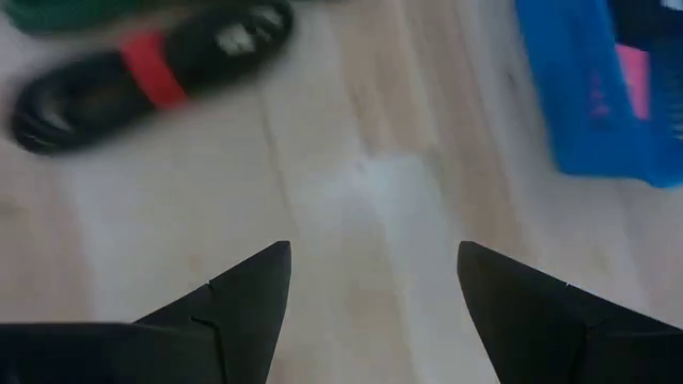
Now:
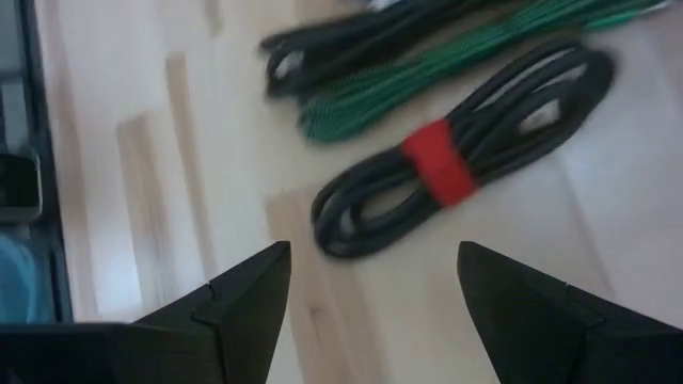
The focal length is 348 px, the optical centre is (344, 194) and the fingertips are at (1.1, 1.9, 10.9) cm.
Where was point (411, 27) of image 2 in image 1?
out of view
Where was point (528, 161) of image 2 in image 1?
[234, 77]
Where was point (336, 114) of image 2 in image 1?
out of view
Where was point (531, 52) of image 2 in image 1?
out of view
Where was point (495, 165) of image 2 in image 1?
[205, 78]
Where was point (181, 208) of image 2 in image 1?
out of view
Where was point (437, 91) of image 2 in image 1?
[160, 4]
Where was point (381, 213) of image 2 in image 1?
[95, 110]
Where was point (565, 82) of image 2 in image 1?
[258, 19]
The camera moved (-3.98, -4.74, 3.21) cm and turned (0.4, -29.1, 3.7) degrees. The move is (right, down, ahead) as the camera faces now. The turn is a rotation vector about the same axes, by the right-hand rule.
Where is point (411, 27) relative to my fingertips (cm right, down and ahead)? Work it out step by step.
Same point in image 1: out of view, so can't triangulate
Depth ≈ 14.6 cm
Right of the camera = (x − centre x) × depth ÷ focal length = (411 − 344) × 14.6 ÷ 348 = 2.8 cm
Down from the camera = (y − centre y) × depth ÷ focal length = (27 − 194) × 14.6 ÷ 348 = -7.0 cm
From the fingertips = (right, down, depth) − fingertips = (2.8, -7.0, 14.6) − (1.1, 1.9, 10.9) = (1.7, -8.9, 3.7) cm
Between the fingers? no
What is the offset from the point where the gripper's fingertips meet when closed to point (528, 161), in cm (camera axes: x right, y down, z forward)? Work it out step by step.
Same point in image 1: (234, 77)
Lens distortion: small
Corrected for the turn = (234, 77) rotated by (-0.4, 29.1, -3.7) degrees = (408, 85)
Shift in x = 408 − 528 = -120 px
Pixels from centre = 408 − 344 = 64 px
Depth = (focal length × move right − pixels from centre × move ahead) ÷ shift = (348 × (-3.98) − 64 × 3.21) ÷ (-120) = (-1385.04 − 205.44) ÷ (-120) = -1590.48 ÷ (-120) = 13.3 cm
Right of the camera = (x − centre x) × depth ÷ focal length = (528 − 344) × 13.3 ÷ 348 = 7.0 cm
Down from the camera = (y − centre y) × depth ÷ focal length = (161 − 194) × 13.3 ÷ 348 = -1.3 cm
From the fingertips = (right, down, depth) − fingertips = (7.0, -1.3, 13.3) − (1.1, 1.9, 10.9) = (5.9, -3.2, 2.4) cm
Between the fingers? no
